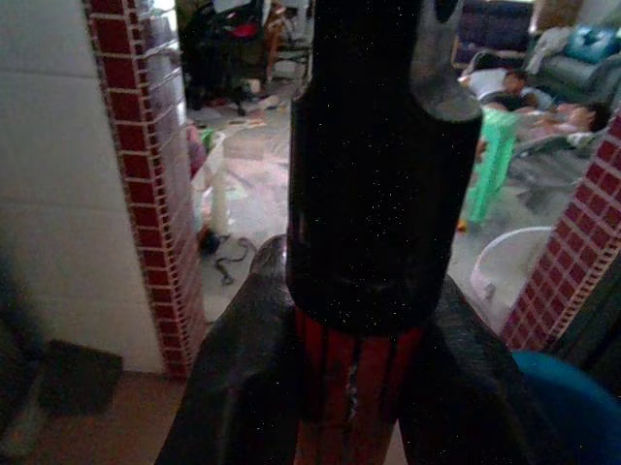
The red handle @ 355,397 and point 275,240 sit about 37 mm from each other.
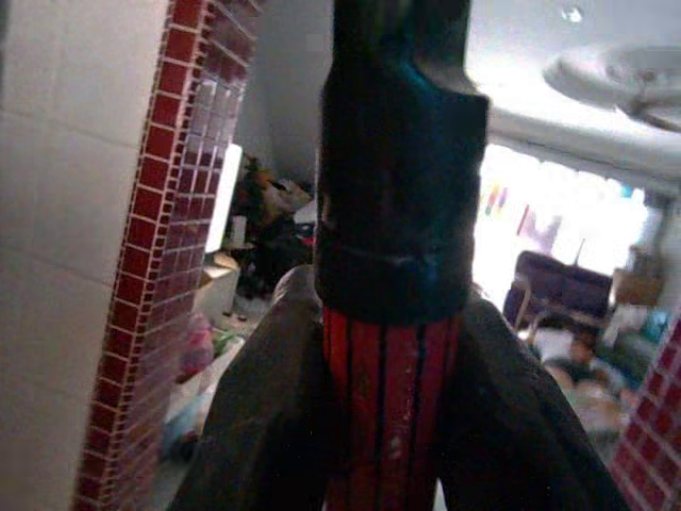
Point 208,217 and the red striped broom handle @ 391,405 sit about 763 mm from each other.
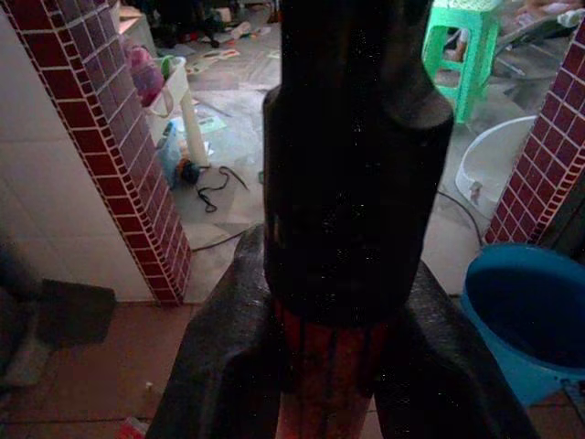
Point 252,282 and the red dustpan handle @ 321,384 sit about 23 mm from each other.
